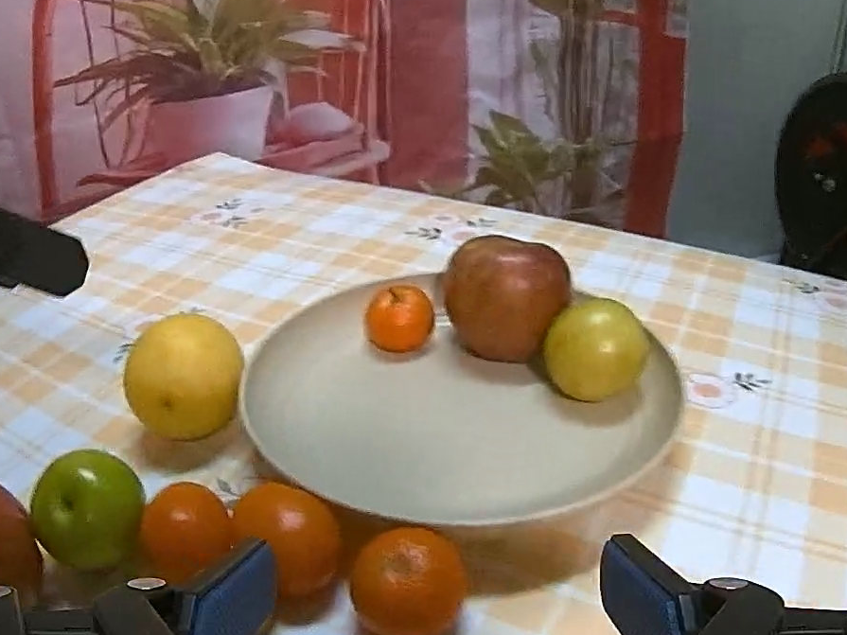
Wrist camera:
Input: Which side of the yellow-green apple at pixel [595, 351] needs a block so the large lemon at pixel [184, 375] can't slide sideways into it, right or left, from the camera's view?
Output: Left
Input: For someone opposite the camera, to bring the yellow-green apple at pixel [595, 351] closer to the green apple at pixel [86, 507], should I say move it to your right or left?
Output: Right
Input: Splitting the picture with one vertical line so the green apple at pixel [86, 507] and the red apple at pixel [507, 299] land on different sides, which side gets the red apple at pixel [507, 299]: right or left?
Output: Right
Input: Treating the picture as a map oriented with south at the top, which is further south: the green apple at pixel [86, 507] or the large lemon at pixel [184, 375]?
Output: The large lemon
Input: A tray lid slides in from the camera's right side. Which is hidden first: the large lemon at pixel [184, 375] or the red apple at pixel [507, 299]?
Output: The red apple
